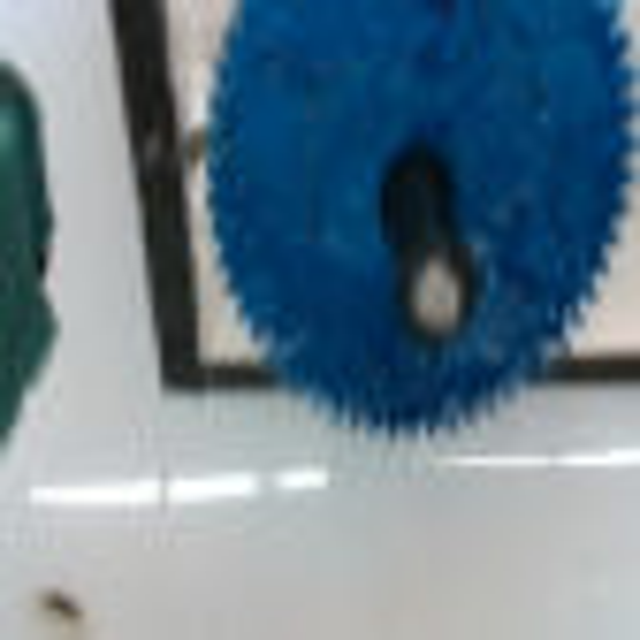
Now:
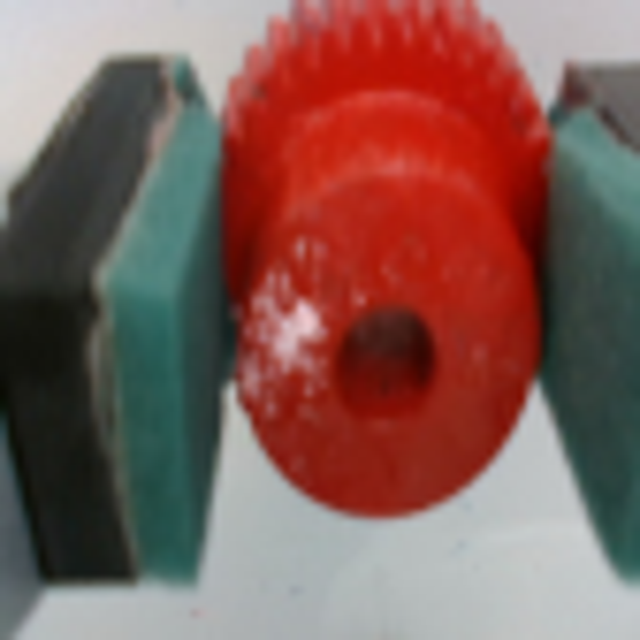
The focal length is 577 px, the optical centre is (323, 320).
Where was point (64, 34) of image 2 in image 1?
out of view
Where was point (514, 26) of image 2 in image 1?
out of view
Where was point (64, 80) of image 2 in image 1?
out of view
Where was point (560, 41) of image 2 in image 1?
out of view
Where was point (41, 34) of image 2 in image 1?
out of view
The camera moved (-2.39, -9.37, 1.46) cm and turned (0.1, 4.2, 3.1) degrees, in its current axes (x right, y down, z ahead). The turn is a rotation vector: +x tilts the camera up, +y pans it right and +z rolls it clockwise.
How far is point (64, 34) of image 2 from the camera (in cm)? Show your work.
Same point in image 1: out of view, so can't triangulate
Depth ≈ 26.1 cm
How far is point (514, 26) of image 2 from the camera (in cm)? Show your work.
Same point in image 1: out of view, so can't triangulate
Depth ≈ 23.7 cm
